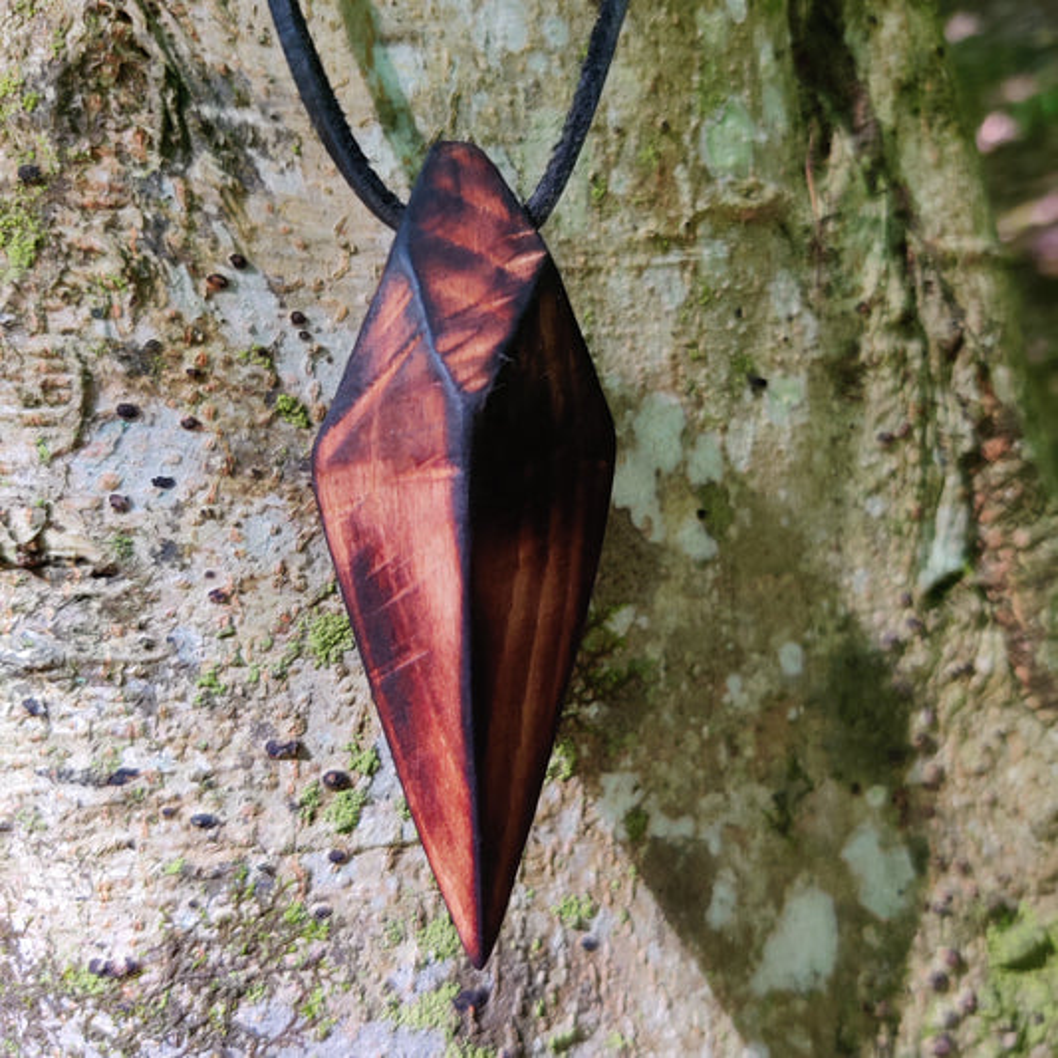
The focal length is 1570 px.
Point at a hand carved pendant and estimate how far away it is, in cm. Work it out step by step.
Location: (467, 519)
Edges: (461, 143), (479, 965)
Apparent size = sqrt((479 - 461)^2 + (965 - 143)^2) = 822 px
True size ≈ 6.5 cm
Distance = focal length * true size / apparent size = 1570 * 6.5 / 822 = 12.4 cm
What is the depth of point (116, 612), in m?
0.139
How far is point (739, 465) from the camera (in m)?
0.155
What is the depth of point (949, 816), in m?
0.162
